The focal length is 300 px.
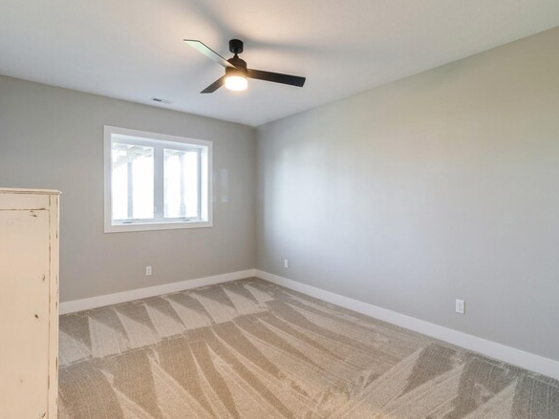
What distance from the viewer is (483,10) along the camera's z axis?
1985mm

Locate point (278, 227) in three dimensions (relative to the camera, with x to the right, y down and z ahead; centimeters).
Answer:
(-2, 28, 462)

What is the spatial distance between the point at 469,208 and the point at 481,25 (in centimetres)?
142

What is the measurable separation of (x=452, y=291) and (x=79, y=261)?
158 inches

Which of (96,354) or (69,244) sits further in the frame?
(69,244)

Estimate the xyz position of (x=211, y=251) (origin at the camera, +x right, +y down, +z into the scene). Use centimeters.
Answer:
(-105, 65, 459)

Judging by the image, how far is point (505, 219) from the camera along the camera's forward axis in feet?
7.95

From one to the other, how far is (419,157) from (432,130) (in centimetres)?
27

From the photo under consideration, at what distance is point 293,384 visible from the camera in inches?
82.6

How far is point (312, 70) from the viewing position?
287 cm

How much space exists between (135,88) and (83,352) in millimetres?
2699

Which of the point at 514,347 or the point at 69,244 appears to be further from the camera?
the point at 69,244

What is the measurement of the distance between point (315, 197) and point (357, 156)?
0.81 metres

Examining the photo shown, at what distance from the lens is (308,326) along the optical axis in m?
3.06

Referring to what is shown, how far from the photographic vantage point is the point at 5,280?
1.45 metres

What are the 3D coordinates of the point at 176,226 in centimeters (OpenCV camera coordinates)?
(-147, 25, 425)

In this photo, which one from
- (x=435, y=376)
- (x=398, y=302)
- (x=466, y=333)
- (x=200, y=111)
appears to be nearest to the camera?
(x=435, y=376)

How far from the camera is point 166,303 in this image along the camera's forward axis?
370 centimetres

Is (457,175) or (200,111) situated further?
(200,111)

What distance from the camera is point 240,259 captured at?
16.1 ft

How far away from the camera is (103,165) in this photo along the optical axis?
364 cm

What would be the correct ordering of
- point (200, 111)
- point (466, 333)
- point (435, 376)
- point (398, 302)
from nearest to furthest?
1. point (435, 376)
2. point (466, 333)
3. point (398, 302)
4. point (200, 111)

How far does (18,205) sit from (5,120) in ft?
7.79
